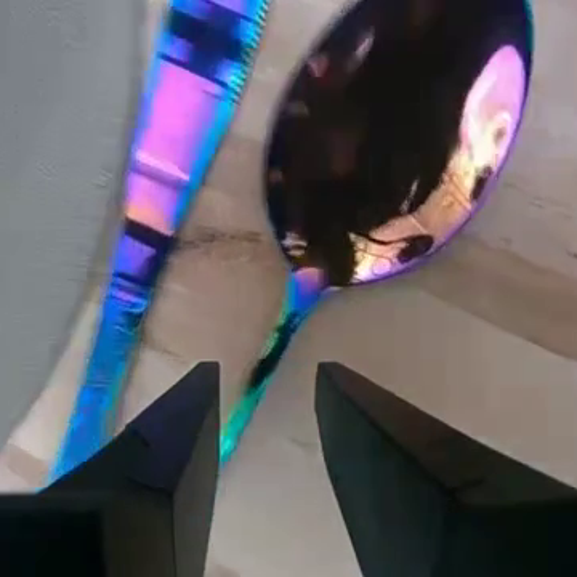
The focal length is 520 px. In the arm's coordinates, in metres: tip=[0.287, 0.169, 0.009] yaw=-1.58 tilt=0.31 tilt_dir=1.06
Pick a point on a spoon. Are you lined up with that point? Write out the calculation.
Spoon: at (398, 121)
Spot straight below the gripper: (278, 358)
Error right in the image ≈ 0.022 m
Error up in the image ≈ 0.051 m
Image right, in the arm's axes = (cos(yaw), sin(yaw)) = (cos(-1.58), sin(-1.58)) = (-0.009, -1.000)
Image up, in the arm's axes = (-sin(yaw), cos(yaw)) = (1.000, -0.009)
Move = error right × image right + error up × image up = 0.022 × (-0.009, -1.000) + 0.051 × (1.000, -0.009) = (0.051, -0.022) m
New position = tip + move = (0.287, 0.169) + (0.051, -0.022) = (0.338, 0.147) m
Distance to move = √(0.051² + (-0.022)²) = 0.056 m
Lined up (within 0.02 m)? 0.056 ≥ 0.02, so no
